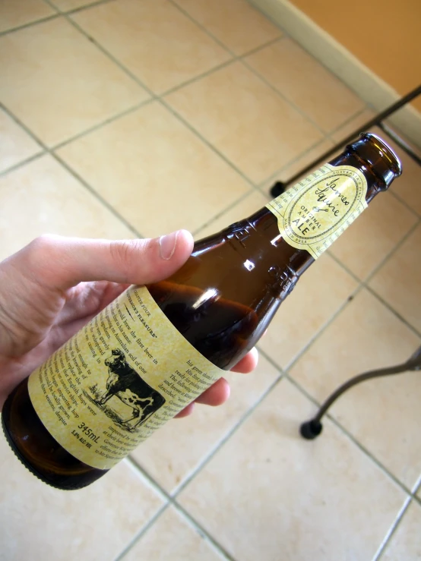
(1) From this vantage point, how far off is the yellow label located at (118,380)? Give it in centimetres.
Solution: about 31.0 centimetres
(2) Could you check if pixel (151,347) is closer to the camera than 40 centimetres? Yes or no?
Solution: yes
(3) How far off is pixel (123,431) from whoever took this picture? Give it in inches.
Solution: about 12.7 inches
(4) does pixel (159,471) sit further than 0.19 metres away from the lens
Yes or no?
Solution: yes
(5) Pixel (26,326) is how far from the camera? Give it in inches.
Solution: about 15.2 inches
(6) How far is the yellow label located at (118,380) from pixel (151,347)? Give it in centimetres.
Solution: about 2.2 centimetres
